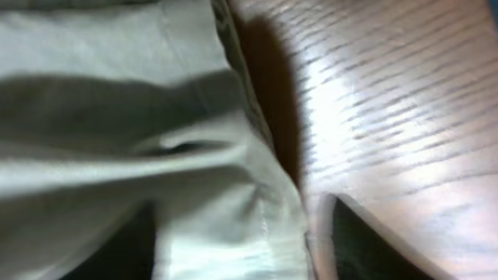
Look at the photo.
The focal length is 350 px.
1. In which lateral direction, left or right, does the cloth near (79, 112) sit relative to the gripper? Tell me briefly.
Left for the cloth near (79, 112).
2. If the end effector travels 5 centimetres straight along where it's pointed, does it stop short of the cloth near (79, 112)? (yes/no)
Yes
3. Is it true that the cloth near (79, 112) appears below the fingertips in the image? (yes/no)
No.
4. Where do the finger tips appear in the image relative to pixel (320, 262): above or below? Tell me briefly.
In the image, the finger tips are above pixel (320, 262).
